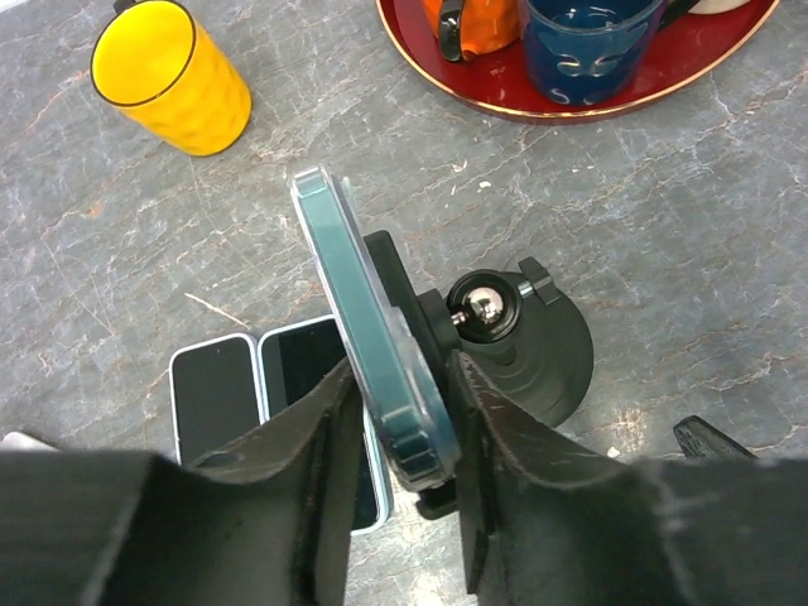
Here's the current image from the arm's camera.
Which border of the frame, right or left, lies nearest the phone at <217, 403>?
[A] left
[B] right
=> A
An instruction says 'move ___ from the phone to reach the orange mug at <470, 28>' in the camera's view. Which word would make it wrong, left or right?
[A] left
[B] right
=> A
Seen from the camera, in which direction would pushing the yellow mug at <158, 66> sideways never bring it nearer to the orange mug at <470, 28>: left or right?
[A] left
[B] right
=> A
In a Cartesian frame with y pointing up over the image, would subtracting the y of the orange mug at <470, 28> from the y of the phone give a negative or positive number?
[A] positive
[B] negative
=> B
Suppose the photo is turned upside down. Does the orange mug at <470, 28> end up nearer the top than the phone?
[A] no
[B] yes
=> A
Which half of the photo, left or right, would you crop off to get rid of the dark blue mug at <585, 44>?
[A] left
[B] right
=> B
